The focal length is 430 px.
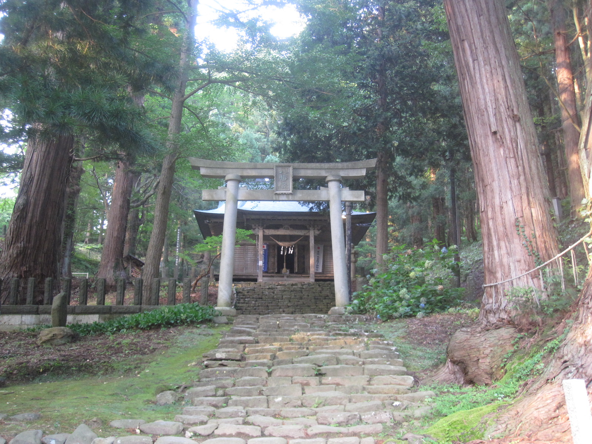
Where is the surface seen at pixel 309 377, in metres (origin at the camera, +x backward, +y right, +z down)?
(-5.37, 0.17, 1.94)

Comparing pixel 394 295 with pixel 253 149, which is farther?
pixel 253 149

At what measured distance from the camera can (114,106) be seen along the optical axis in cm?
527

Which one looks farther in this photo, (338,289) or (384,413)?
(338,289)

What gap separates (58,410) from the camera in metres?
4.13

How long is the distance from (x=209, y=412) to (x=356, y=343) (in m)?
2.81

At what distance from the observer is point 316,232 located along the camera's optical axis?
20547 millimetres

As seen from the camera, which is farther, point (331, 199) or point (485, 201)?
point (331, 199)

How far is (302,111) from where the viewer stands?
12.5 metres

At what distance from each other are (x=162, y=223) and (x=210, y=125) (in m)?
3.16

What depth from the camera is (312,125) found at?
1355 centimetres

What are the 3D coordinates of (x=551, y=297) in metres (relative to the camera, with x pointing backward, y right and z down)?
(-4.53, 2.70, 0.79)

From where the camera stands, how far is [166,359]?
632 cm

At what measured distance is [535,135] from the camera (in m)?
5.38

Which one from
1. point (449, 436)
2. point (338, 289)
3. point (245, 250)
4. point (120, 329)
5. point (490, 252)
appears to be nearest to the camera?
point (449, 436)

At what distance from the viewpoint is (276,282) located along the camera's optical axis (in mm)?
18547

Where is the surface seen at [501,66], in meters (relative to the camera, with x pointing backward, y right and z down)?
(-5.48, 2.62, -1.99)

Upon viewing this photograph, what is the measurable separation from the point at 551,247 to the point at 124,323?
7043 millimetres

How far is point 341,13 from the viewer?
44.9 feet

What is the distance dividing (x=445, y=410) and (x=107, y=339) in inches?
225

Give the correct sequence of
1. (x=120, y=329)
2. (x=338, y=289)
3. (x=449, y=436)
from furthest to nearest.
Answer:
(x=338, y=289), (x=120, y=329), (x=449, y=436)

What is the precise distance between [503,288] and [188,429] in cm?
369

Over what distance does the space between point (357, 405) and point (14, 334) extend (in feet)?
21.3
